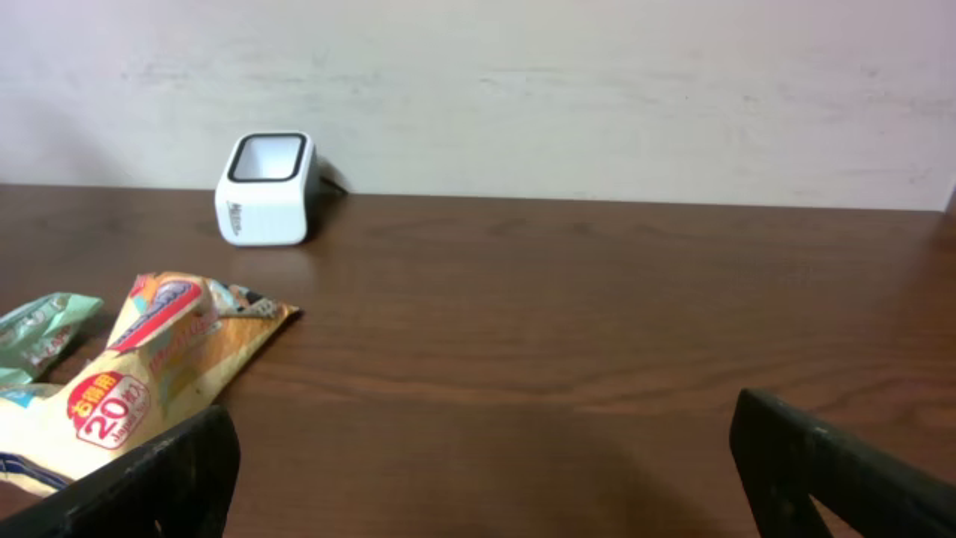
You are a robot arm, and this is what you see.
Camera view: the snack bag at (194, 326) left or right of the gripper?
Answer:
left
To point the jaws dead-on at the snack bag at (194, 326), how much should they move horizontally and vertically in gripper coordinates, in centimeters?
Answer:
left: 17.9 / down: 9.1
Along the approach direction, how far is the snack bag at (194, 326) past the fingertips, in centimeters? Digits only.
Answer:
19.1
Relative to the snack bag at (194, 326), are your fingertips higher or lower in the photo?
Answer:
lower
